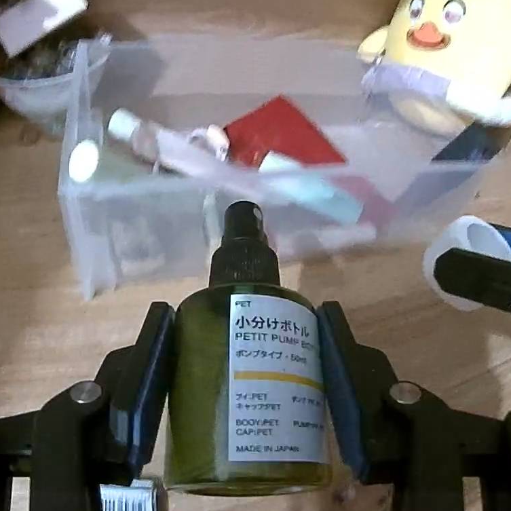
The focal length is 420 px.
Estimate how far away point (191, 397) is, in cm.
8.7
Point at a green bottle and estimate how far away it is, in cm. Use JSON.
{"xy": [245, 399], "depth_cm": 8.3}
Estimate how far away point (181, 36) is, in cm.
38.8
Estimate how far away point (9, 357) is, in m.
0.174
